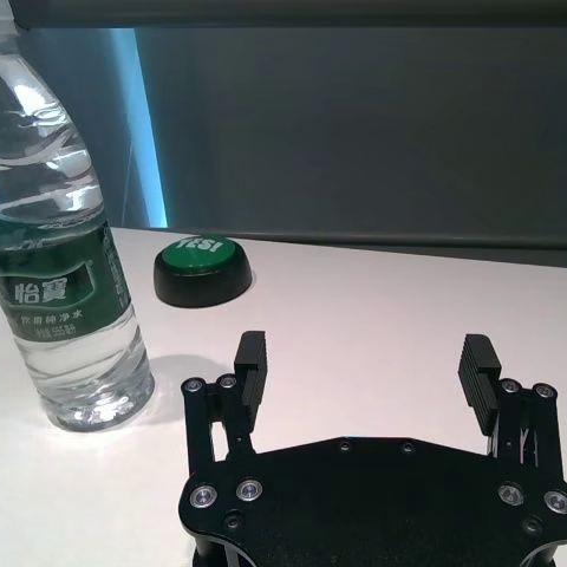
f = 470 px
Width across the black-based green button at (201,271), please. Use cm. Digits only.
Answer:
8.2
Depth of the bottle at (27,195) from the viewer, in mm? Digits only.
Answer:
210
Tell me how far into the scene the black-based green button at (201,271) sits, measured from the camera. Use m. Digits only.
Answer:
0.385
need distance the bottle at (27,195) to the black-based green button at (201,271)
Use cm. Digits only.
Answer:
18.0
